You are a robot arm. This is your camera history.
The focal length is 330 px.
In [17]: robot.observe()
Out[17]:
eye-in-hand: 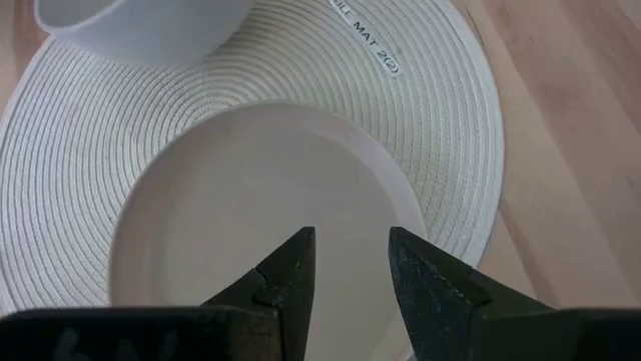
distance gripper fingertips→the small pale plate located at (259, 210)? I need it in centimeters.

11 cm

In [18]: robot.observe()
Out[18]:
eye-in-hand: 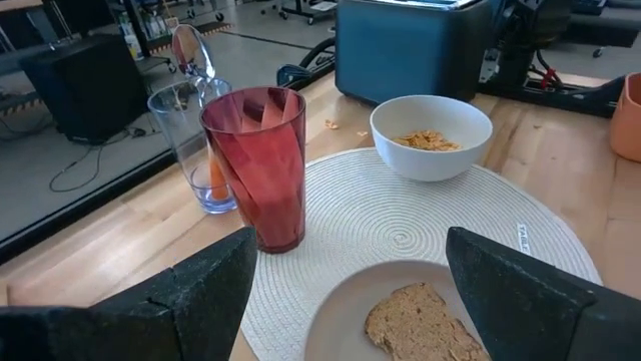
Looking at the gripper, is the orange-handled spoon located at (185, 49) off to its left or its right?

Left

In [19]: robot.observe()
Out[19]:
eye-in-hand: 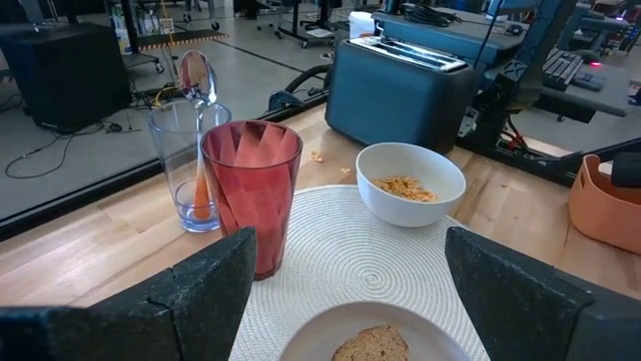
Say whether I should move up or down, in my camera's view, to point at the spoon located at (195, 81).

Up

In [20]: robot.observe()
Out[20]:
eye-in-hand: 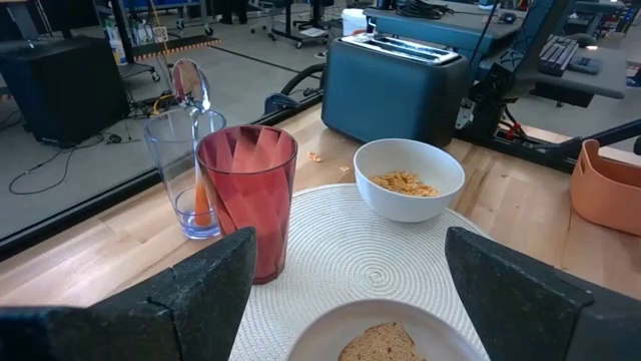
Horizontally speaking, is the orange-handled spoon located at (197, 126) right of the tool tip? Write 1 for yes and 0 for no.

0

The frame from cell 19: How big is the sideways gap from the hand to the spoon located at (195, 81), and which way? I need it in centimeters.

15 cm to the left

